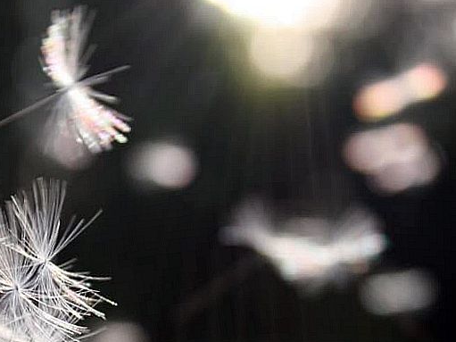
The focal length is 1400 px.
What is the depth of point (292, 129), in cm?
15.8
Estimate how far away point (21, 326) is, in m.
0.076
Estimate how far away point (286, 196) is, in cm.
15.3
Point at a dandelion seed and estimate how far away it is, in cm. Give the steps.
Pixel: (309, 245)
Edge pixels: (221, 231), (380, 254)
Size in pixels = √((380 - 221)² + (254 - 231)²) = 161 px
Real size ≈ 1.5 cm
Depth = focal length · real size / size in pixels = 1400 · 1.5 / 161 = 13.0 cm
